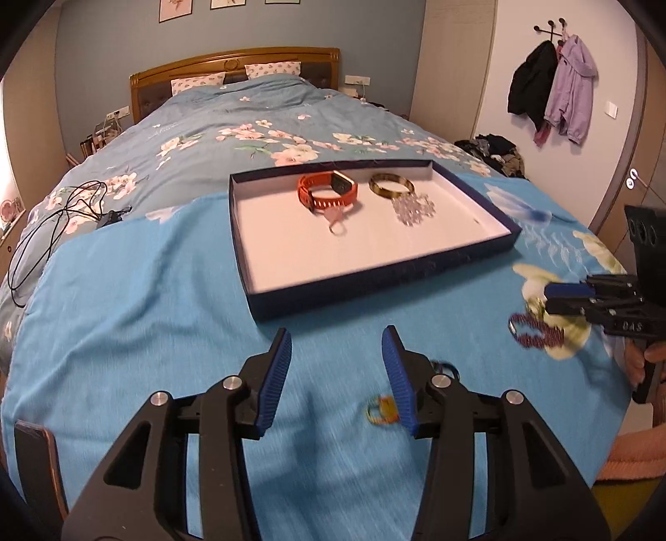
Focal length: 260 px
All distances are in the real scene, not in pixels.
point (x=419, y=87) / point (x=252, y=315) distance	2.78m
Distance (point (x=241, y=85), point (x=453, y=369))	2.02m
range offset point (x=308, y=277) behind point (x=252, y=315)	0.04m
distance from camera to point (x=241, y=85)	1.41m
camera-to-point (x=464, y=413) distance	0.06m
